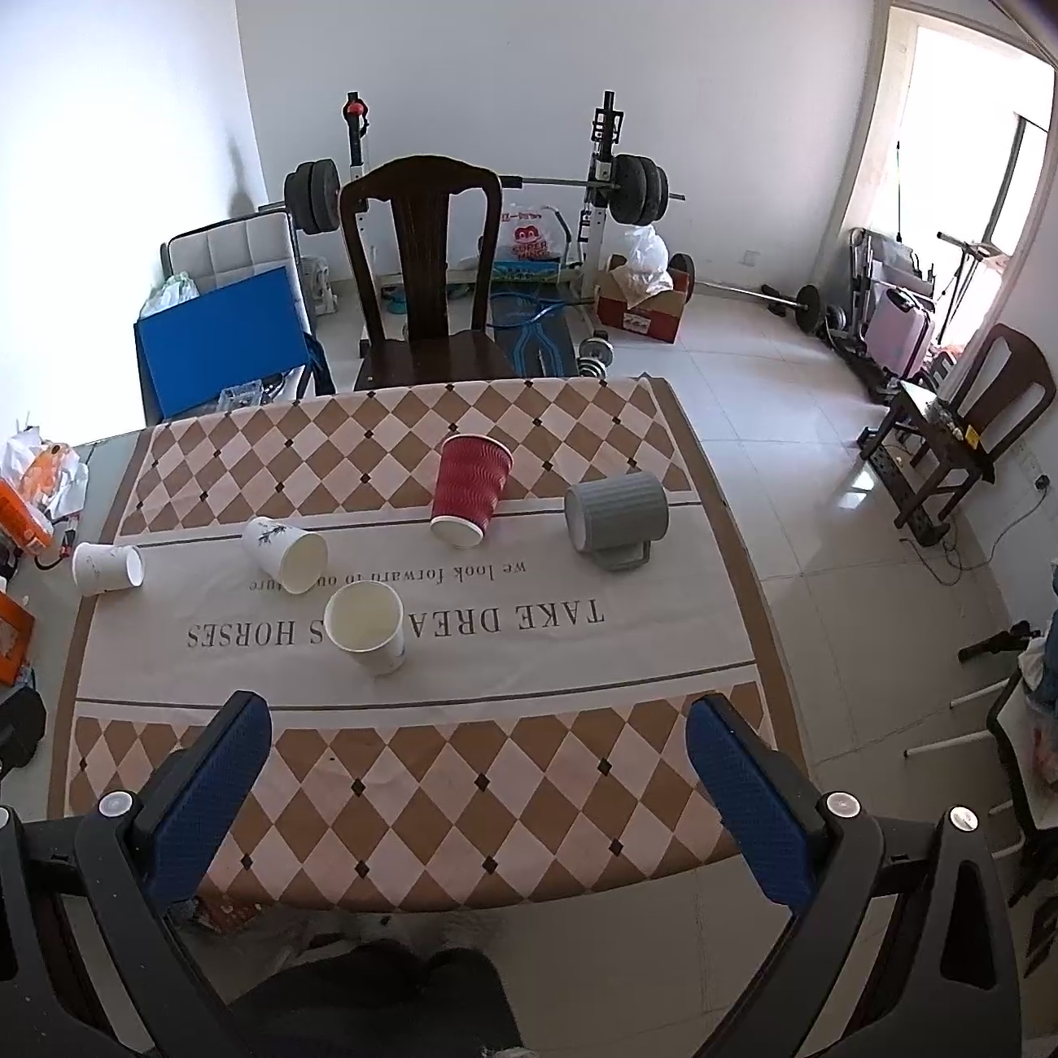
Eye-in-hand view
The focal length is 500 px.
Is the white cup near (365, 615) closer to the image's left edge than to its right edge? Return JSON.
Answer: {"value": "yes"}
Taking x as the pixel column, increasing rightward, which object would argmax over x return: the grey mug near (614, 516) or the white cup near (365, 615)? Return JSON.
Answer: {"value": "the grey mug"}
